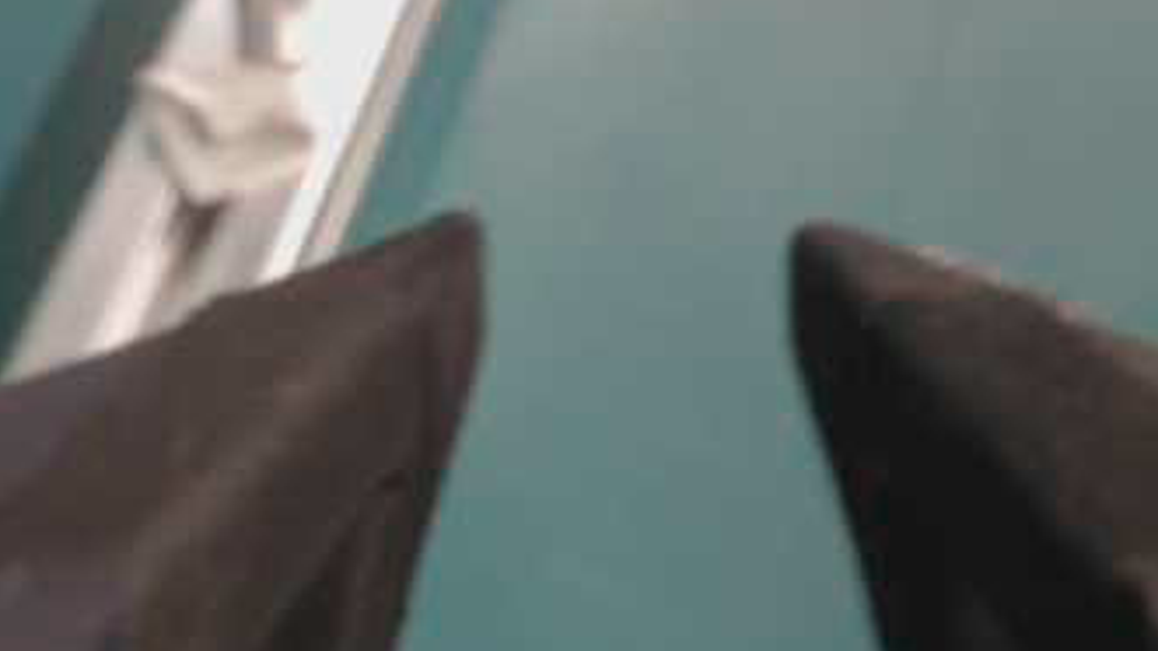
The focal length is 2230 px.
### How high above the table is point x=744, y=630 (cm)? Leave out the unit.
0.0

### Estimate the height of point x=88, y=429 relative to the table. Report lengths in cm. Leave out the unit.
22.9

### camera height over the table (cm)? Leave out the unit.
30.4

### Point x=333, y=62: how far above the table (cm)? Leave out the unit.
2.9

